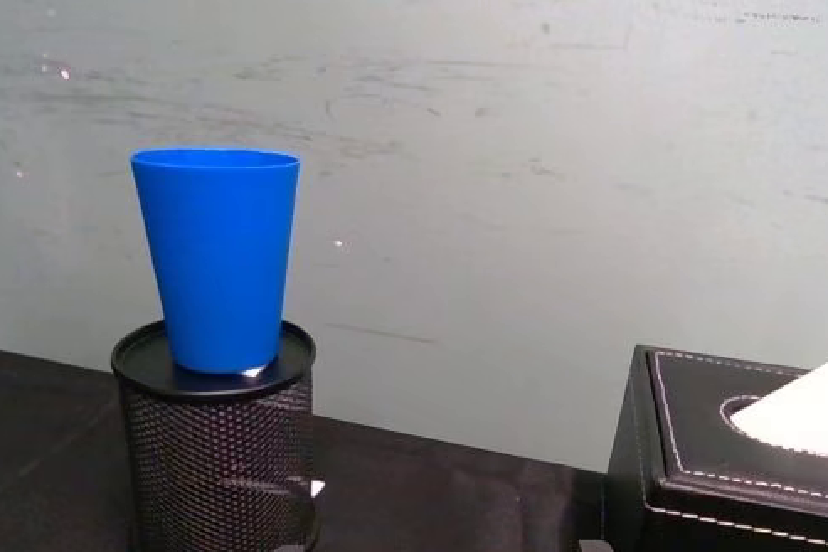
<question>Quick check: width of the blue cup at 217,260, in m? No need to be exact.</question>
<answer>around 0.05 m</answer>
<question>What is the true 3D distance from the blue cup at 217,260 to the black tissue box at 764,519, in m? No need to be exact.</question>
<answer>around 0.21 m</answer>
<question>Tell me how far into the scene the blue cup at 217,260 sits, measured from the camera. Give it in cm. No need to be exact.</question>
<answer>around 24 cm</answer>
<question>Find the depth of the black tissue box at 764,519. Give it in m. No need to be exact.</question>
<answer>around 0.21 m</answer>
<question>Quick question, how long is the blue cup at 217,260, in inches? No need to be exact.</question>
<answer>around 4 in</answer>
